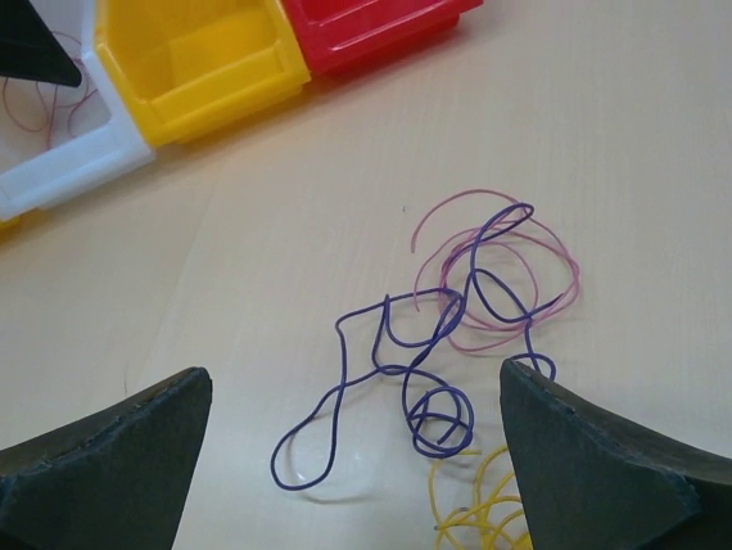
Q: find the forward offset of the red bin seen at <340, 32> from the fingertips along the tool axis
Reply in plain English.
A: It's 0.26 m.
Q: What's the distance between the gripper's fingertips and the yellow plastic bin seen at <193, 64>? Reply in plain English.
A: Estimated at 0.38 m.
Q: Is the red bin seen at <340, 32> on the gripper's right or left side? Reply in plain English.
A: From what I can see, left.
